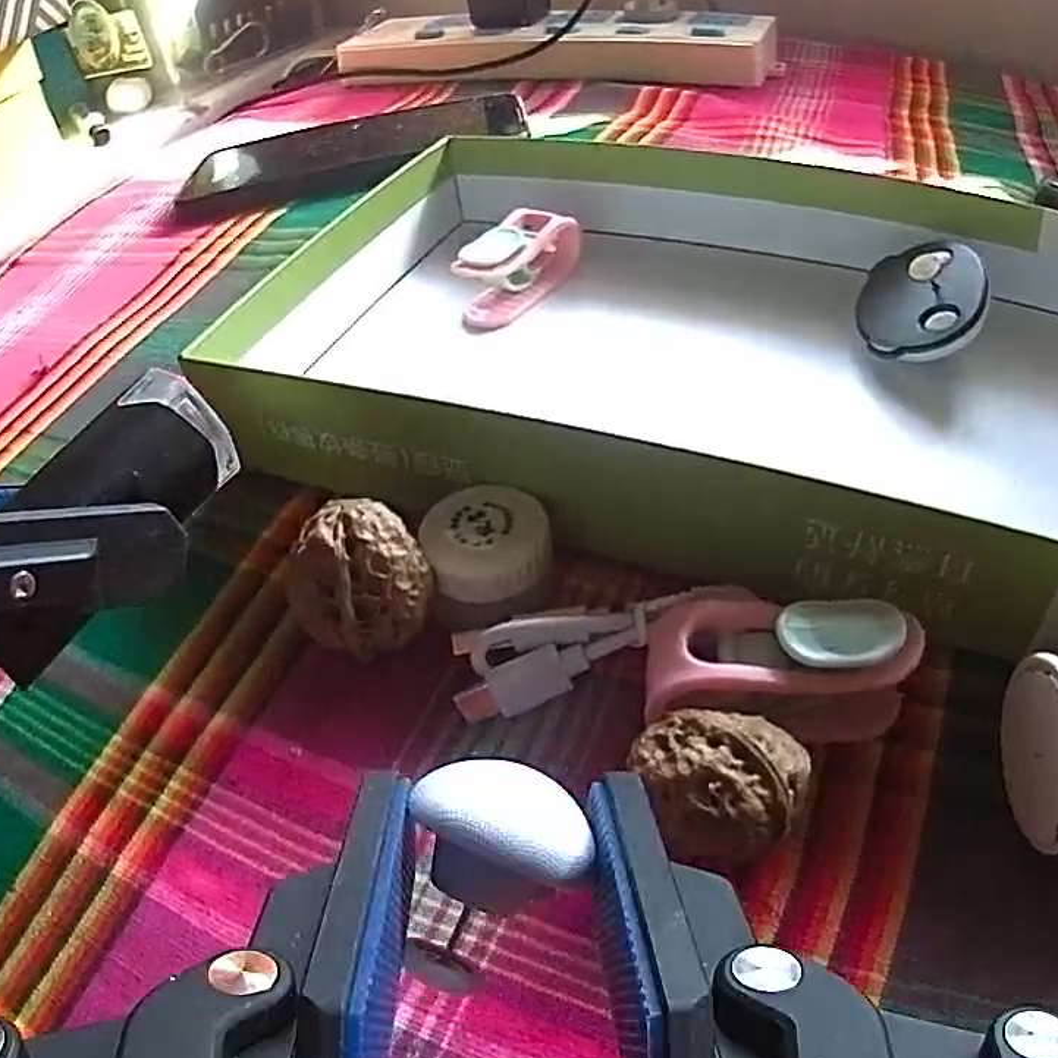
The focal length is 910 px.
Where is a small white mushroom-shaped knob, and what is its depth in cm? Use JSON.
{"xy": [509, 835], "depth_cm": 10.6}
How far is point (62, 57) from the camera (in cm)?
56.0
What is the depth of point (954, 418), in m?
0.210
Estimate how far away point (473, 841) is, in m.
0.107
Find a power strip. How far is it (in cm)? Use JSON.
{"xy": [697, 47], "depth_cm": 39.9}
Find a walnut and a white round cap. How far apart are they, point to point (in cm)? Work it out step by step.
Walnut: at (354, 571), depth ≈ 16.7 cm
White round cap: at (484, 537), depth ≈ 18.0 cm
Offset across the image ≈ 2.5 cm
Depth offset = 18.0 - 16.7 = 1.3 cm
Total distance = sqrt(offset across the image^2 + depth offset^2) = sqrt(2.5^2 + 1.3^2) = 2.8 cm
